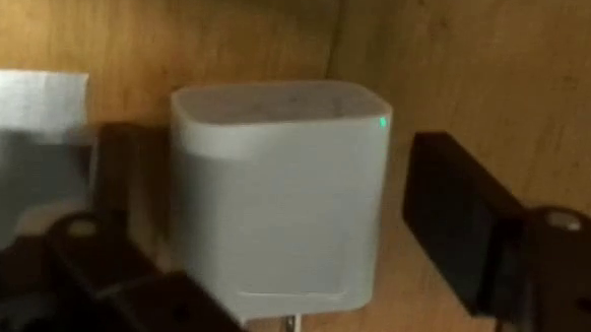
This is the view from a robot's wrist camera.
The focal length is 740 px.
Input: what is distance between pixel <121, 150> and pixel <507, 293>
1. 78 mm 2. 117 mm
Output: 1
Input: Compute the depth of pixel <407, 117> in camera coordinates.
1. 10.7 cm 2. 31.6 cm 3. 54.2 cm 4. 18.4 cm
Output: 4
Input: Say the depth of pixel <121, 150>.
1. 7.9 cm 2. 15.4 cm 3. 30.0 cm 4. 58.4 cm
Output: 2
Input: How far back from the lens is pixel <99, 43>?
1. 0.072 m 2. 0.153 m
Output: 2
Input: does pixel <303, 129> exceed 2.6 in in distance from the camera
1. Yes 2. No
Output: 1
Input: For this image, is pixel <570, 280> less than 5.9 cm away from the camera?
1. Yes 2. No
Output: 2
